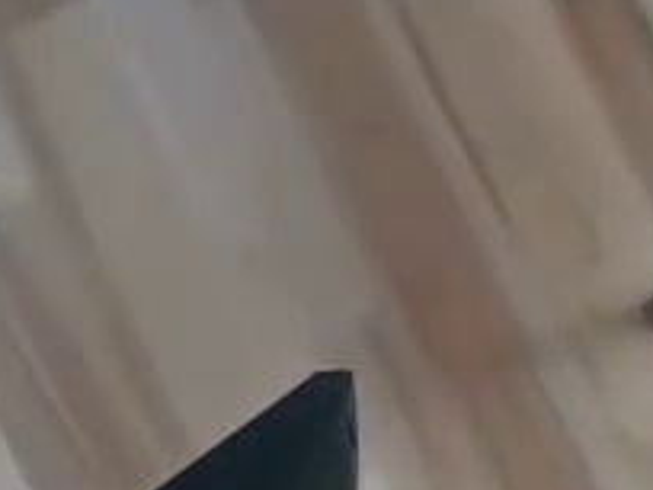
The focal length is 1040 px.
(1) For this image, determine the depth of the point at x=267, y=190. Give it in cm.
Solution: 34.6 cm
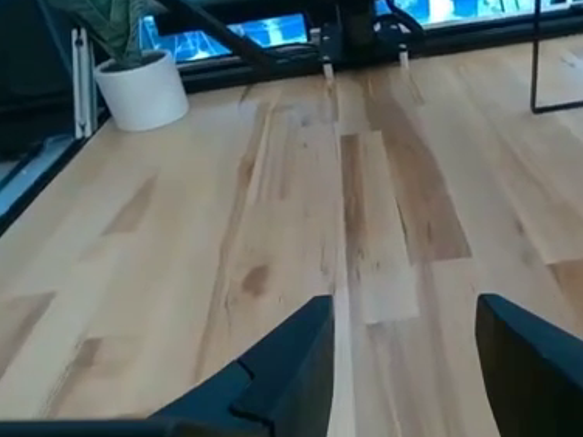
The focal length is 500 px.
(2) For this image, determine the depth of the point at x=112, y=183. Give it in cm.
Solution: 54.5 cm
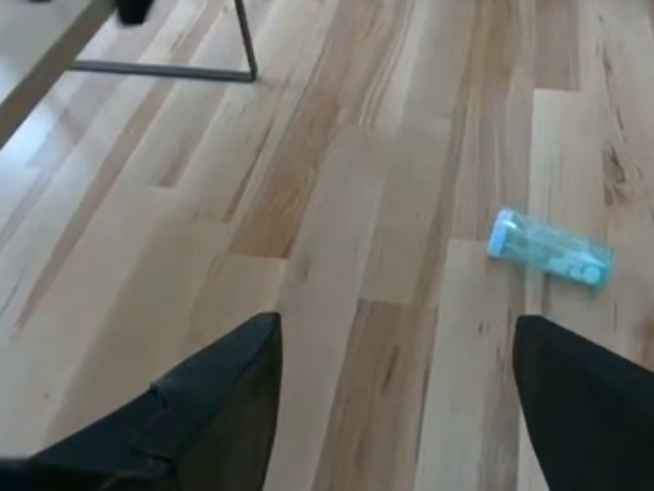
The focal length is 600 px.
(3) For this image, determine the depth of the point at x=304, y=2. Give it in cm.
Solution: 51.0 cm
